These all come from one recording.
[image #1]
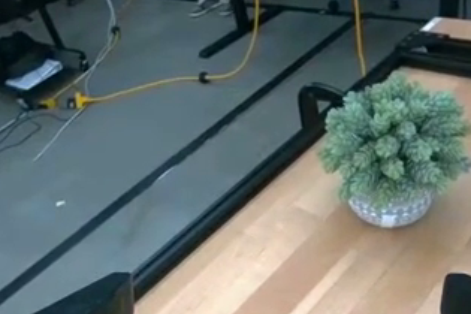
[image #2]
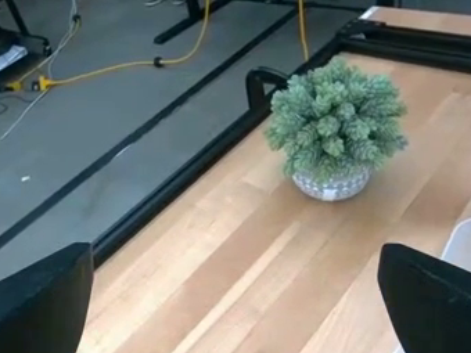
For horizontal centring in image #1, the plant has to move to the left.
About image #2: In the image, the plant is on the right.
